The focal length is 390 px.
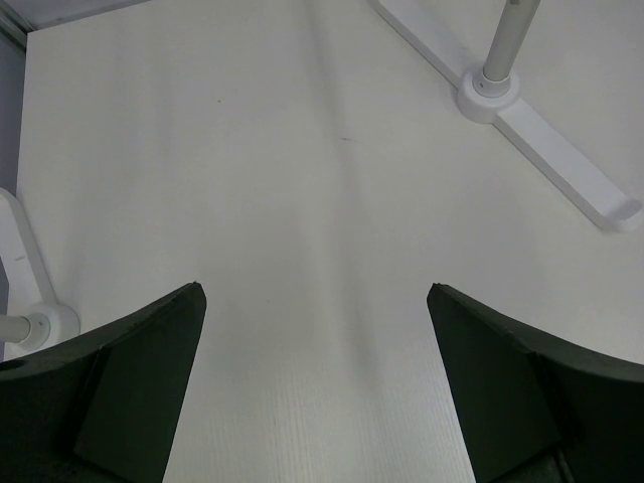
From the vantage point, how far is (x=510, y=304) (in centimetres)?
35.2

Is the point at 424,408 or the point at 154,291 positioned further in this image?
the point at 154,291

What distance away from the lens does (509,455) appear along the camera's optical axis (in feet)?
0.293

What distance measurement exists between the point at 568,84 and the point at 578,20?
3.24 inches

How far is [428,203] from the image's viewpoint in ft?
1.278

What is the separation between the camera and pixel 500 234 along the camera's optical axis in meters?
0.371

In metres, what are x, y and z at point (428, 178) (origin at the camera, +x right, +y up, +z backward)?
(0.106, 0.067, -0.397)

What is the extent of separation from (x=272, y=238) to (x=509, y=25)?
0.277 metres

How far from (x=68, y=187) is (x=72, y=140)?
0.064 meters

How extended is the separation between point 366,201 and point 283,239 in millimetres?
93

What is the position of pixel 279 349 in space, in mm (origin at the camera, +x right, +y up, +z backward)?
(-42, -99, -371)

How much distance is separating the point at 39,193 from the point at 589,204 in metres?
0.588

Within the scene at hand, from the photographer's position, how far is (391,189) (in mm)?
399

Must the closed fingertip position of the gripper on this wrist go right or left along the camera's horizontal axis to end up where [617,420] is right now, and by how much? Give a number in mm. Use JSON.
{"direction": "right", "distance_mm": 45}

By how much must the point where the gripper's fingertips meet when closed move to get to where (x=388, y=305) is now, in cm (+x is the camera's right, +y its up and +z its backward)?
(6.3, -3.7, -21.8)

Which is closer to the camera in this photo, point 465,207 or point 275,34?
point 465,207

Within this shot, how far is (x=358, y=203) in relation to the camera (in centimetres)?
40.0

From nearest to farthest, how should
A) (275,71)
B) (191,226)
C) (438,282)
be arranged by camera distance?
(438,282) → (191,226) → (275,71)

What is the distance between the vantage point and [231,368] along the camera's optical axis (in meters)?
0.372

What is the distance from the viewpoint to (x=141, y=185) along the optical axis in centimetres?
44.3

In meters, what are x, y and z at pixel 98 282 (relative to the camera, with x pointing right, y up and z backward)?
(-0.242, -0.040, -0.417)

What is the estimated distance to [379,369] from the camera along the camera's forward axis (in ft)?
1.158

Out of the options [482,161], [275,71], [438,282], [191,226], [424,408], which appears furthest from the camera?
[275,71]

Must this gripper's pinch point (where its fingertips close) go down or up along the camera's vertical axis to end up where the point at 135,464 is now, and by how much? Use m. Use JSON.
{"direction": "down", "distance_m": 0.034}

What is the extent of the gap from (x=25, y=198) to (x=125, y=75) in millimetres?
192

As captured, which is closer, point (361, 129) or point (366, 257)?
point (366, 257)

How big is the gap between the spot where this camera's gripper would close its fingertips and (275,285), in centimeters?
24.4
